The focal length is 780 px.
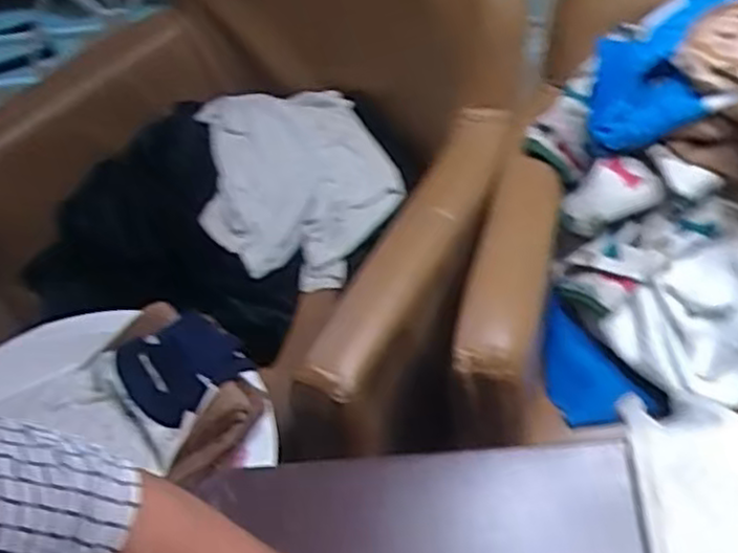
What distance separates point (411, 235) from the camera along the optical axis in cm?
92.5

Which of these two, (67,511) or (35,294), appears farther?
(35,294)

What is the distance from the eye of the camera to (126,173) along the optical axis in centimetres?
114.1

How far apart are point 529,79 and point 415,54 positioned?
16.2 centimetres

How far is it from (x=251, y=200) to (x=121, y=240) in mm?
217

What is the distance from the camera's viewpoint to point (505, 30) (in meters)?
1.022

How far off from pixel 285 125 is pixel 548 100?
362mm

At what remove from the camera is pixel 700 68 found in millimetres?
815

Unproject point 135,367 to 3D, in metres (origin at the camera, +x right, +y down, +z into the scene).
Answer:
(-0.236, 0.092, 0.790)

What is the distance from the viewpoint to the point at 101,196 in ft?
3.788

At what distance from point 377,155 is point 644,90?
0.383 metres

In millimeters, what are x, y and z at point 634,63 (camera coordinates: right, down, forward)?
(297, -238, 872)

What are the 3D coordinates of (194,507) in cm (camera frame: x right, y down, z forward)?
(-8.9, 11.8, 39.9)

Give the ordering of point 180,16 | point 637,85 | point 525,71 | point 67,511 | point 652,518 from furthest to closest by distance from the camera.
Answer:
point 180,16 → point 525,71 → point 637,85 → point 652,518 → point 67,511

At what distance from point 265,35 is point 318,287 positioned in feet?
1.339

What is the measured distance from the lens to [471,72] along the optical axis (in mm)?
1087

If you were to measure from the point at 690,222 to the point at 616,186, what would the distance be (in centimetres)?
8.9

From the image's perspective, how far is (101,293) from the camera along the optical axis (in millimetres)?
1113

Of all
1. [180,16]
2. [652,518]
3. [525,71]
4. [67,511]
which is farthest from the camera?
[180,16]

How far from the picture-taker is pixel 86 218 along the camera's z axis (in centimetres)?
115.1

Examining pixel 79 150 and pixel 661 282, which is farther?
pixel 79 150

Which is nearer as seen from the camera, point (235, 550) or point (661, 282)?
point (235, 550)

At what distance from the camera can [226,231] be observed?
102.6cm
